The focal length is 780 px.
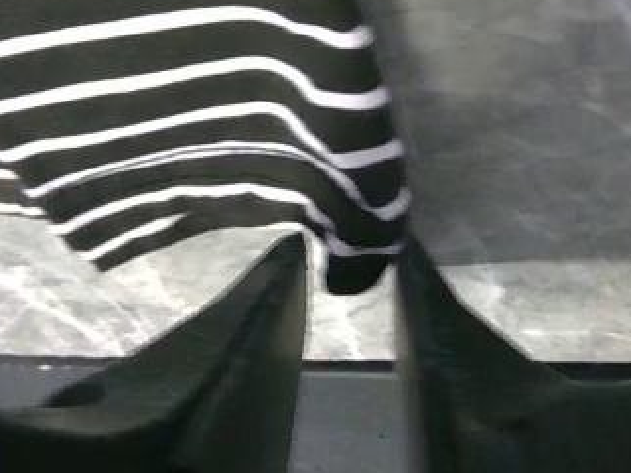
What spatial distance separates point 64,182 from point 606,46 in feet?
0.34

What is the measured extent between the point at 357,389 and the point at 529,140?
0.12m

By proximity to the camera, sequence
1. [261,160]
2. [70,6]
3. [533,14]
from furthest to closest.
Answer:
[261,160]
[70,6]
[533,14]

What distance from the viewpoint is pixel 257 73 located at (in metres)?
0.12

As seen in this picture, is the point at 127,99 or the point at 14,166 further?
the point at 14,166

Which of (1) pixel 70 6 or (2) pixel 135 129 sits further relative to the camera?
(2) pixel 135 129

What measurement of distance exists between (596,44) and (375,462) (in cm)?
19.1

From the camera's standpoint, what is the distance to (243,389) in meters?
0.09

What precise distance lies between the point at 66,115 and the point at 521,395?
95mm

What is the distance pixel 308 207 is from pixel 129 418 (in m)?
0.08

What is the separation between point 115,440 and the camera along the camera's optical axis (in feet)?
0.16

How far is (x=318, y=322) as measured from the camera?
0.626 feet

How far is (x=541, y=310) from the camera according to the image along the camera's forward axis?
0.15 meters

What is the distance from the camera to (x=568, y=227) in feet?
0.42

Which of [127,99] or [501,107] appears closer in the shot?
[501,107]

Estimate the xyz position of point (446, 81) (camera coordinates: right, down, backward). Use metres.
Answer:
(0.019, -0.022, -0.109)

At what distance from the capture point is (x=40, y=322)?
0.849ft

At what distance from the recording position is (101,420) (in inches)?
2.59

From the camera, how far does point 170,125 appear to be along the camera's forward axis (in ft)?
0.44

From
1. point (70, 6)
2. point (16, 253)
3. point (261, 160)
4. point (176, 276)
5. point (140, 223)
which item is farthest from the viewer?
point (16, 253)

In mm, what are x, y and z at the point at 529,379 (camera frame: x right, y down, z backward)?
(22, 14, -79)

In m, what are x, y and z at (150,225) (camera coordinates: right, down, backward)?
(-0.033, -0.003, -0.162)
